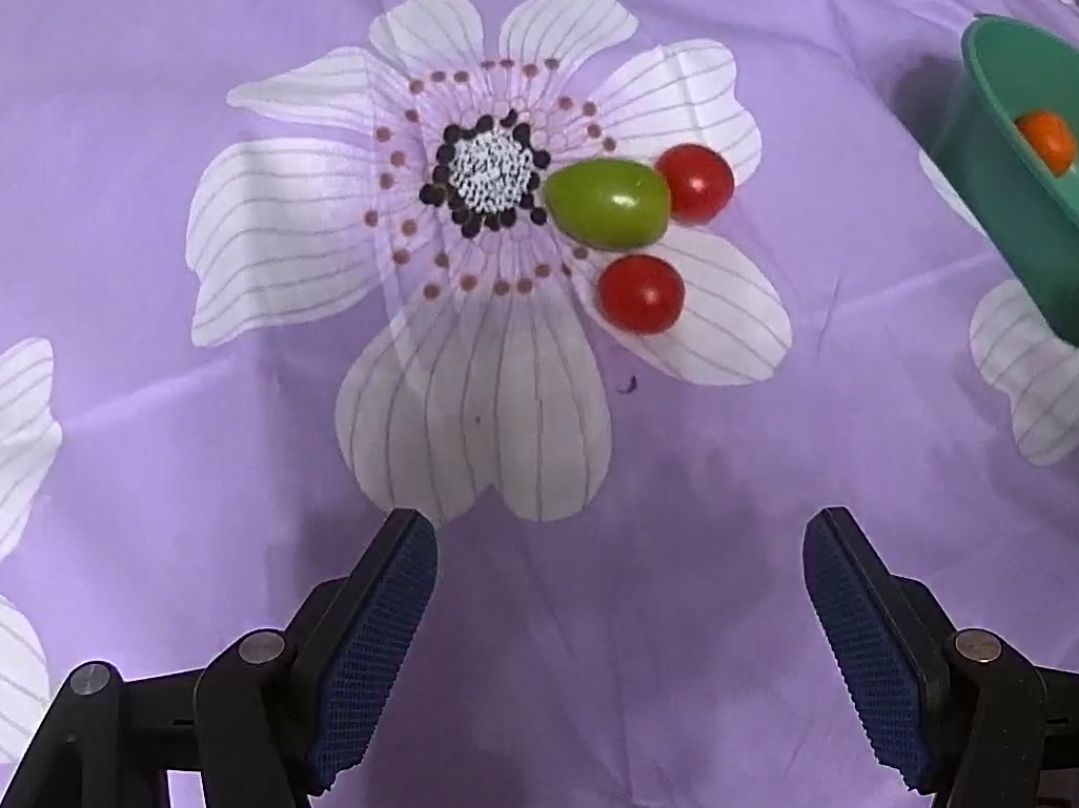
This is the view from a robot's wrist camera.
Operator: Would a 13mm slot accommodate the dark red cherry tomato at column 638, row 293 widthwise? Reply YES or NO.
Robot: NO
